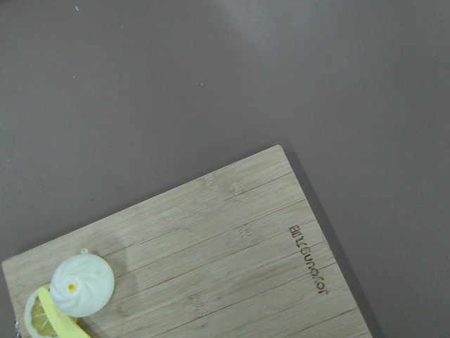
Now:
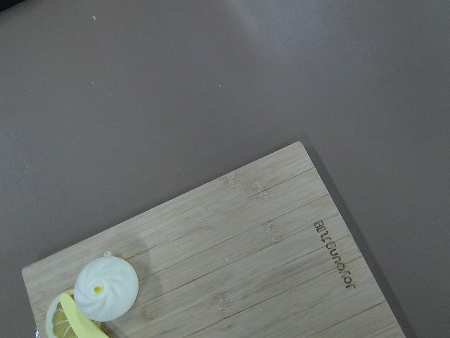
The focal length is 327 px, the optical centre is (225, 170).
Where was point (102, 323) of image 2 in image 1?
[78, 318]
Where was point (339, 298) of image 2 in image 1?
[311, 302]
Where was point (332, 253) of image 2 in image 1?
[306, 258]
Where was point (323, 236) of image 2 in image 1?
[298, 242]
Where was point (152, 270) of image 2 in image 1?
[128, 268]
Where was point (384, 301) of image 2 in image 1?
[355, 308]
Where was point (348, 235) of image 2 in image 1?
[323, 241]
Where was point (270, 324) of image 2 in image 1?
[241, 325]
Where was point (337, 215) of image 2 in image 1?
[313, 220]
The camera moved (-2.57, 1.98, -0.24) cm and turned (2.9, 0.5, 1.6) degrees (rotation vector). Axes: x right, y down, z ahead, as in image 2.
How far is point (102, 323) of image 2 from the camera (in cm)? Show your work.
Match in image 1: (78, 318)
Lens distortion: small
Corrected for the turn = (78, 318) rotated by (-2.9, -0.5, -1.6) degrees = (75, 343)
Parallax in x = 75 - 102 = -27 px
Pixels from centre = 75 - 225 = -150 px
Depth = (focal length * move right - pixels from centre * move ahead) / parallax = (327 * (-2.57) - (-150) * (-0.24)) / (-27) = (-840.39 - 36) / (-27) = -876.39 / (-27) = 32.5 cm
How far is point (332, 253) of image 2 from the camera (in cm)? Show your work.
Match in image 1: (306, 258)
Lens distortion: small
Corrected for the turn = (306, 258) rotated by (-2.9, -0.5, -1.6) degrees = (307, 273)
Parallax in x = 307 - 332 = -25 px
Pixels from centre = 307 - 225 = 82 px
Depth = (focal length * move right - pixels from centre * move ahead) / parallax = (327 * (-2.57) - 82 * (-0.24)) / (-25) = (-840.39 - (-19.68)) / (-25) = -820.71 / (-25) = 32.8 cm
